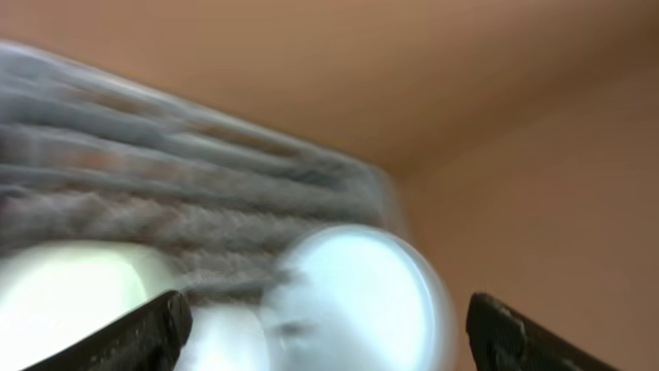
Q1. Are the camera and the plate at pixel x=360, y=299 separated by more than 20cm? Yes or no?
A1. Yes.

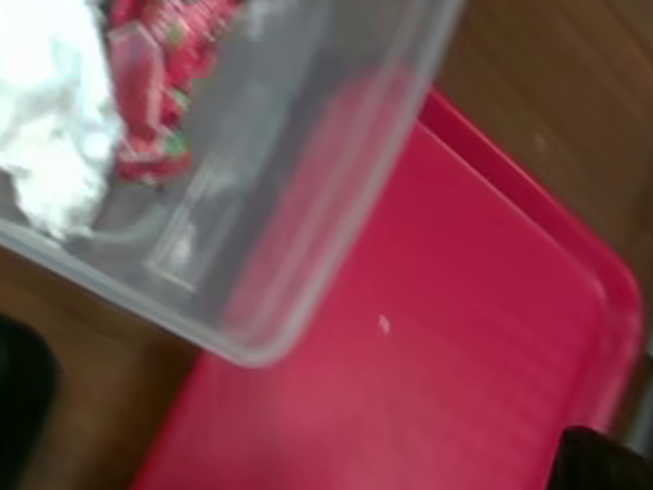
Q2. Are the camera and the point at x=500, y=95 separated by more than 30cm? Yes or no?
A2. Yes.

